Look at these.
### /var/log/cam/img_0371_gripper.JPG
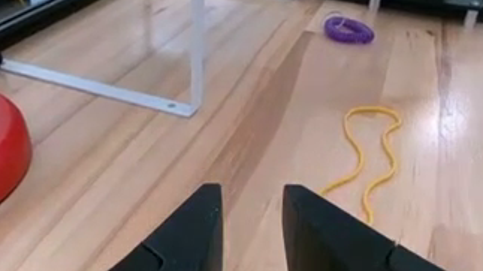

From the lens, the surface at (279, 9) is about 0.574 m away.
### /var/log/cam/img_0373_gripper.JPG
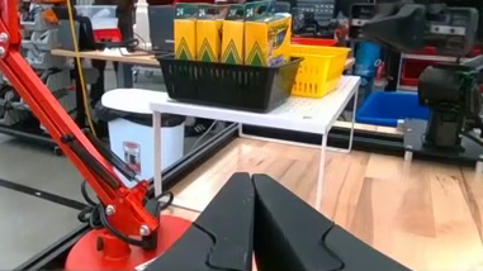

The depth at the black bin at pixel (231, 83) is 0.455 m.
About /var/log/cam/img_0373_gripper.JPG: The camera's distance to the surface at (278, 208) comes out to 0.084 m.
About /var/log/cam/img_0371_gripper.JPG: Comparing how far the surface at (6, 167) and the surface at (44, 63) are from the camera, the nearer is the surface at (6, 167).
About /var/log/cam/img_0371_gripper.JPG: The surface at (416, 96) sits 0.414 m from the camera.
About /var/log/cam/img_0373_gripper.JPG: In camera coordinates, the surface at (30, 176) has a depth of 2.527 m.
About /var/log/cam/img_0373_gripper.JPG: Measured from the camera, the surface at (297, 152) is 0.741 m away.
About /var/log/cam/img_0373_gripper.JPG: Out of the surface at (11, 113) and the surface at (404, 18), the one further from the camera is the surface at (11, 113).
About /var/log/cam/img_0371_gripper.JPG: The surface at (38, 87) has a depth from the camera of 0.389 m.
